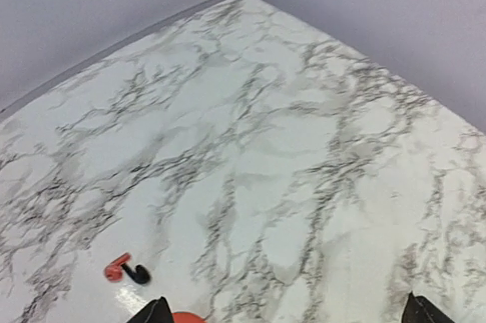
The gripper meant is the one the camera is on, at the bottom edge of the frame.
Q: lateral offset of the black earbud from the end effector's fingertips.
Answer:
For the black earbud: 0.13 m left.
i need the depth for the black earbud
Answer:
Roughly 0.27 m from the viewpoint.
